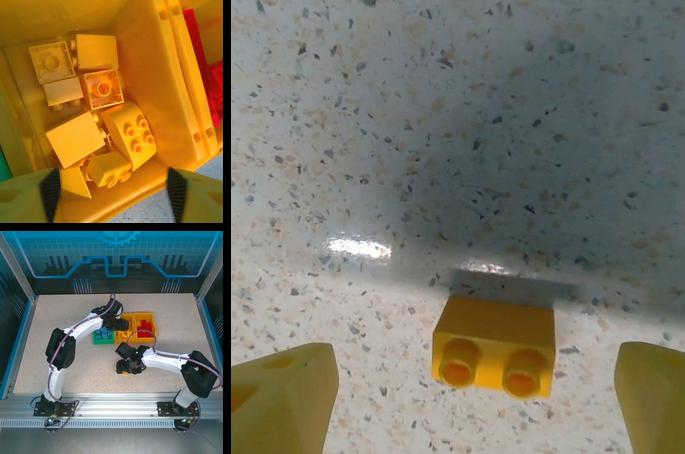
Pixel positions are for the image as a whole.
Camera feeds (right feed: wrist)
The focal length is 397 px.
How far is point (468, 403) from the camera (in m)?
0.130
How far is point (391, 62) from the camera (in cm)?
10.2
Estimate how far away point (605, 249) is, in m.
0.106
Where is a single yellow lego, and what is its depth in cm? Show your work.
Pixel: (495, 346)
Opposite edges: (432, 340), (555, 355)
Span in the image = sqrt((555 - 432)^2 + (355 - 340)^2) = 124 px
True span ≈ 3.2 cm
Distance from the camera = focal length * true span / span in the image = 397 * 3.2 / 124 = 10.2 cm
